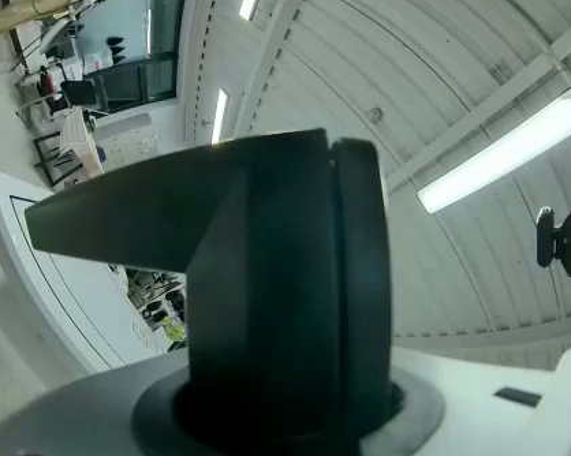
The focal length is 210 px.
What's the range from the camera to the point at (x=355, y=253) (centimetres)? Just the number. 6.9
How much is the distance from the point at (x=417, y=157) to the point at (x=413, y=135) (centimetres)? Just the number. 23.7
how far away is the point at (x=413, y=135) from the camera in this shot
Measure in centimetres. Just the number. 150.0
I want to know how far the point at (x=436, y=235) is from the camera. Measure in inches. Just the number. 67.0
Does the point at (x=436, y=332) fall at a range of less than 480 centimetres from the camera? Yep.
